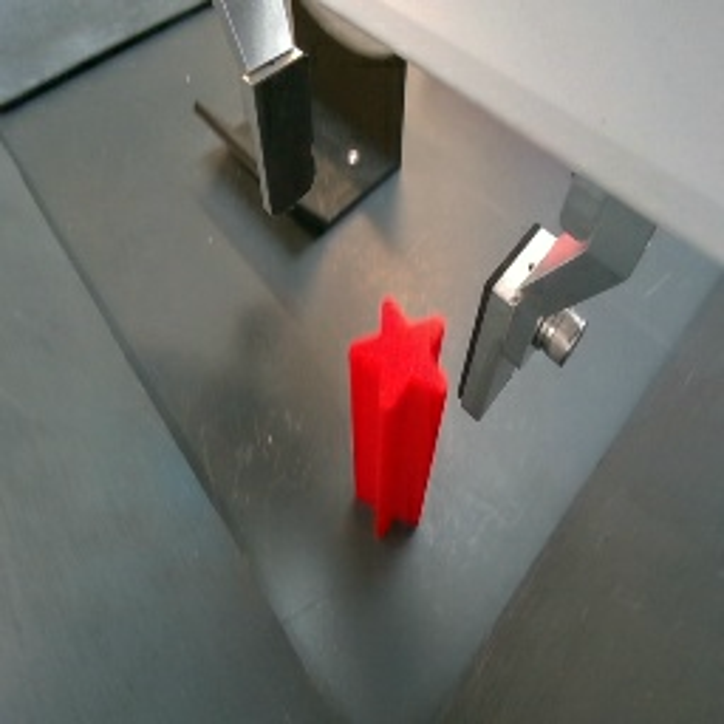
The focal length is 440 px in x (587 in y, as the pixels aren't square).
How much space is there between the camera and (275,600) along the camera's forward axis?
215mm

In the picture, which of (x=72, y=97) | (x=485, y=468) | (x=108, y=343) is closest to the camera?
(x=485, y=468)

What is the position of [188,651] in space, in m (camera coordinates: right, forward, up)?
(-0.063, 0.168, -0.083)

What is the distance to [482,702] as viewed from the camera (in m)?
0.176

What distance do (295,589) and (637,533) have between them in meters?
0.156

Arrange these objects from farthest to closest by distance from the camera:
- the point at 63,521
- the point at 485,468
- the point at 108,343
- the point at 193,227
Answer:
the point at 193,227, the point at 108,343, the point at 485,468, the point at 63,521

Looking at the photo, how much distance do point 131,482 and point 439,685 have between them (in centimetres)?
15.8

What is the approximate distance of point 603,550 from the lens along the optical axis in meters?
0.191

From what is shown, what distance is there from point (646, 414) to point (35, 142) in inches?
19.12

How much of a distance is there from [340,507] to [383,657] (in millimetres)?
58

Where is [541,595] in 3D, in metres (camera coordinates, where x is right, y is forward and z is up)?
(0.083, 0.195, -0.078)

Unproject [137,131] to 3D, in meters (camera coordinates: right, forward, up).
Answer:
(-0.189, 0.382, 0.151)

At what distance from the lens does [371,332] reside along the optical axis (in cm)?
28.1

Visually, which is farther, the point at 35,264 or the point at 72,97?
the point at 72,97

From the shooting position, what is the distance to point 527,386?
26.1 cm

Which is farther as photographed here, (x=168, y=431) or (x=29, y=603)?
(x=168, y=431)

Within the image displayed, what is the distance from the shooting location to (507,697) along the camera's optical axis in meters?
0.171

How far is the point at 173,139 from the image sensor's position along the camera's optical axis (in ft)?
1.231

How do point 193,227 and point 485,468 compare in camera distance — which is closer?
point 485,468

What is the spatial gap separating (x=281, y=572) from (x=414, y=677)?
7.3 cm

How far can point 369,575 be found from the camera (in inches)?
8.61

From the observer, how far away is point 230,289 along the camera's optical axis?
0.300m

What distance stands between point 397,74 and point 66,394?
25.0cm
